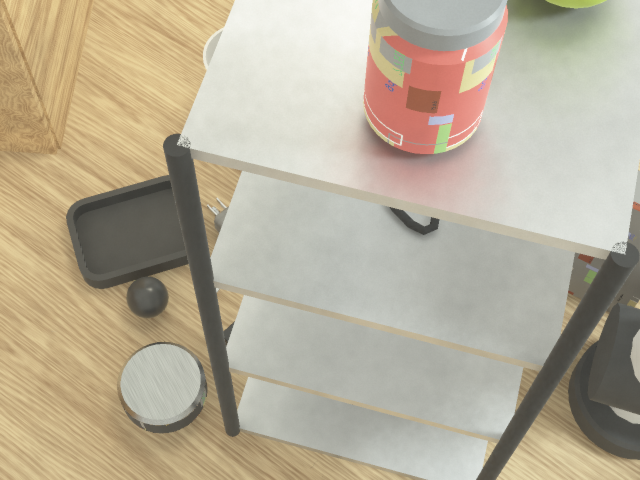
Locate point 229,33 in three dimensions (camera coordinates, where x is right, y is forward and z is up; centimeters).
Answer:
(-5.2, 59.0, 11.8)

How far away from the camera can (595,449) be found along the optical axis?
1003 mm

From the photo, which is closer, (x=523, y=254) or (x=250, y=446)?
(x=523, y=254)

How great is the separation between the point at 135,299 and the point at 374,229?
0.385 m

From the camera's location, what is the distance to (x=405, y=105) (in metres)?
0.513

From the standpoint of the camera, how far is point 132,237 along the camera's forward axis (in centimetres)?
110.0

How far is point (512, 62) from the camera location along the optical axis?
58.3cm

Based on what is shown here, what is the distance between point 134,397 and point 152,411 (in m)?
0.023

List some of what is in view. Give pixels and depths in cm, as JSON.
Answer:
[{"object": "tray", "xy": [127, 233], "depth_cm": 110.2}]

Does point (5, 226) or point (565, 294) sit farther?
point (5, 226)

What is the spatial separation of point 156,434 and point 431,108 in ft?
1.955

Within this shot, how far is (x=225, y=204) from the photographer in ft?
3.687

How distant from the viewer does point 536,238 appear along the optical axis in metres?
0.538

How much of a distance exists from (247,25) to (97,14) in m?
0.705

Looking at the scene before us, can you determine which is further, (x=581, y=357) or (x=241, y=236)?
(x=581, y=357)

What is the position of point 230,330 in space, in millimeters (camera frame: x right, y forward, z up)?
(-90, 1031, -91)

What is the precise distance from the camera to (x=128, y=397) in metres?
0.984

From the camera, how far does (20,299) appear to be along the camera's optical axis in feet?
3.502
